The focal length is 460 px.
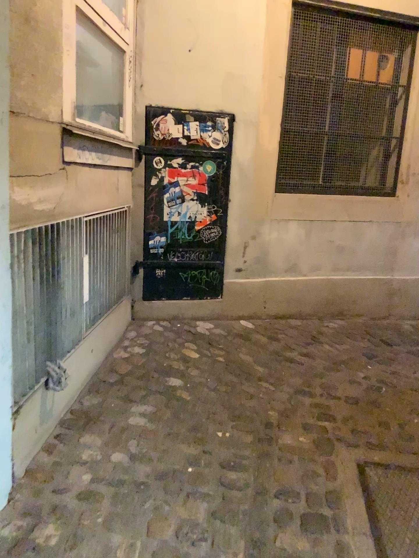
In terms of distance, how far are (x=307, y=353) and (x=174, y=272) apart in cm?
104

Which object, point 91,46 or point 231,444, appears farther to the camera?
point 91,46

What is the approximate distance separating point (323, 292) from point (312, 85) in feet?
4.96

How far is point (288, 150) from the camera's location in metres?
3.30

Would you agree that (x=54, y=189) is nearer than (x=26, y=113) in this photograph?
No

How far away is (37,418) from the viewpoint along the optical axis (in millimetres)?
1814

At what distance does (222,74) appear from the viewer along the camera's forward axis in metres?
2.97

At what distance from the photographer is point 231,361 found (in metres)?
2.72

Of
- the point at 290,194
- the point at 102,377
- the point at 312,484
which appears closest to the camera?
the point at 312,484

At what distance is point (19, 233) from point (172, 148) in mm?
1660

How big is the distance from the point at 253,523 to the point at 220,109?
2.42 m

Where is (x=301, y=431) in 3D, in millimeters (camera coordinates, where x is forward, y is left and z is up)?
(2082, -417, -717)

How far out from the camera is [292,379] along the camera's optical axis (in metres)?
2.57

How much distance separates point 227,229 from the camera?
322 cm

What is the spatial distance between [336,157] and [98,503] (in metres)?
2.83

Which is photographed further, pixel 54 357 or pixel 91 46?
pixel 91 46

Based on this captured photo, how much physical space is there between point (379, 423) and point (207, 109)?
212cm

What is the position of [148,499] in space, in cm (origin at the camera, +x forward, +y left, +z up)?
(164, 21, -80)

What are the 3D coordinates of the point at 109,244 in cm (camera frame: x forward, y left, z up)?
(257, 55, 16)

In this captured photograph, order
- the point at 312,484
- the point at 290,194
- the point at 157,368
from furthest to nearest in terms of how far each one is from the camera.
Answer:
1. the point at 290,194
2. the point at 157,368
3. the point at 312,484

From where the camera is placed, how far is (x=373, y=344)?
316 centimetres

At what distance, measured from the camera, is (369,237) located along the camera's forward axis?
11.8ft

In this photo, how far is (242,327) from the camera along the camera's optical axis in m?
3.27
